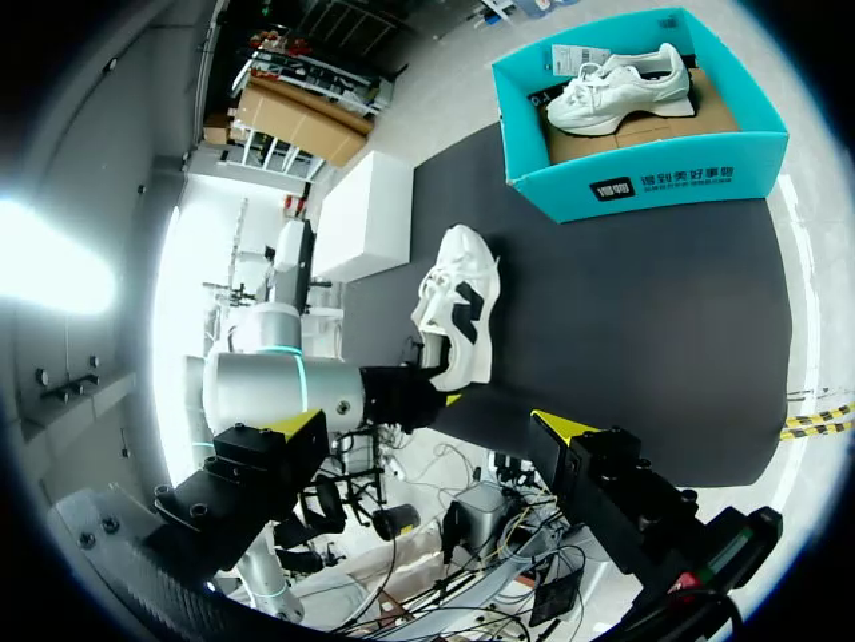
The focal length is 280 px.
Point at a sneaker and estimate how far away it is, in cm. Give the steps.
Pixel: (458, 293)
Edge pixels: (446, 391), (463, 226)
Apparent size = sqrt((463 - 446)^2 + (391 - 226)^2) = 166 px
Physical size ≈ 27.6 cm
Depth = focal length * physical size / apparent size = 280 * 27.6 / 166 = 46.6 cm
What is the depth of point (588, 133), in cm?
35.3
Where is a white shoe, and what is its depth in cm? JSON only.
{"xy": [577, 107], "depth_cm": 31.9}
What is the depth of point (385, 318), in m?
0.799
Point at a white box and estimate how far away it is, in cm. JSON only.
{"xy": [366, 213], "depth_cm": 64.4}
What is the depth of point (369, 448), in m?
2.033
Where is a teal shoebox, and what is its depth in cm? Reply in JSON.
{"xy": [643, 170], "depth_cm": 22.6}
